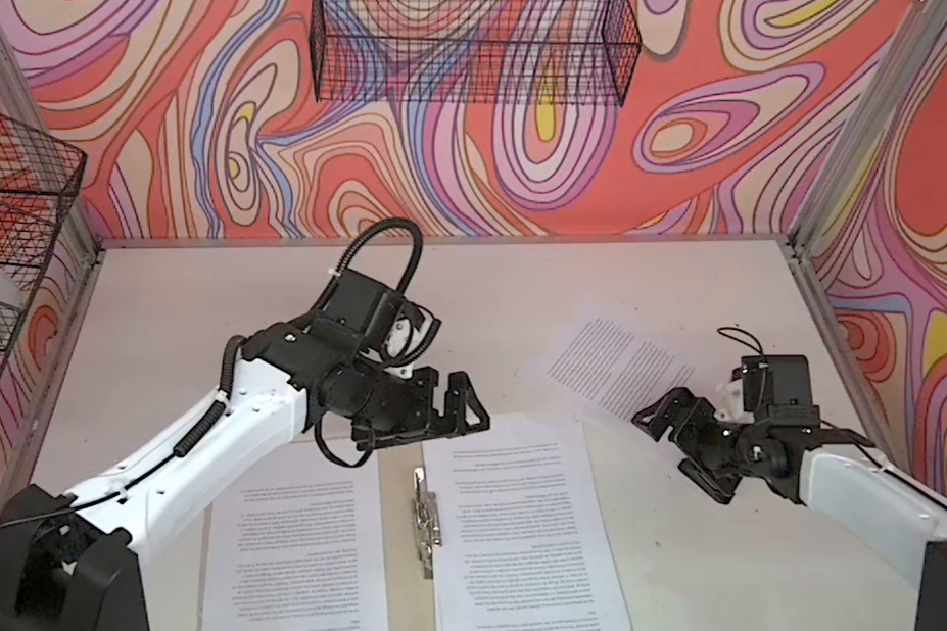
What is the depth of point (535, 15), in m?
1.003
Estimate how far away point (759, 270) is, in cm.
123.3
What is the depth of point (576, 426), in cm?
100.9
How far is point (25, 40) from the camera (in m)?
0.988
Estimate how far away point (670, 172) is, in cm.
117.6
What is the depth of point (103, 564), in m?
0.429
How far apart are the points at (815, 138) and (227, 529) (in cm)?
102.6
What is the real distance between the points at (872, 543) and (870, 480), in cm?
4.8
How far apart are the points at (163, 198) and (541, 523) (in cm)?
77.1
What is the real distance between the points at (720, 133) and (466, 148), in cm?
38.7
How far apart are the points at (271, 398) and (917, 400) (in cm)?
90.9
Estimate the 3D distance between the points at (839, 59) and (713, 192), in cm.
26.1
